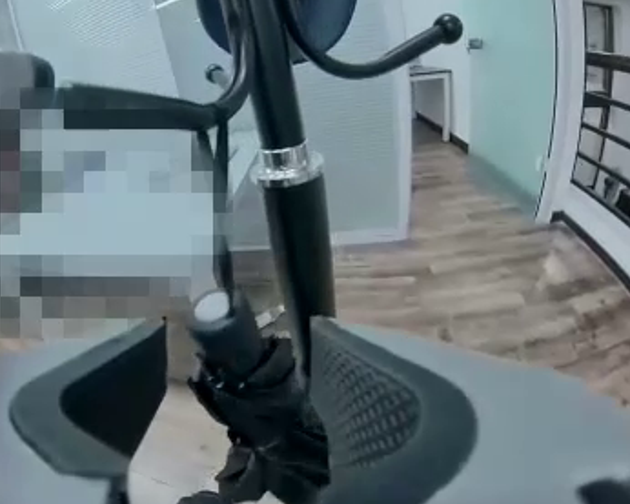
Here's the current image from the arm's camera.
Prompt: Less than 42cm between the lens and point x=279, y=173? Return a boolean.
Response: True

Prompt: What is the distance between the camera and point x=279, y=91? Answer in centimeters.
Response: Approximately 14.4cm

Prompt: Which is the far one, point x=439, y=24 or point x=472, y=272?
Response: Point x=472, y=272

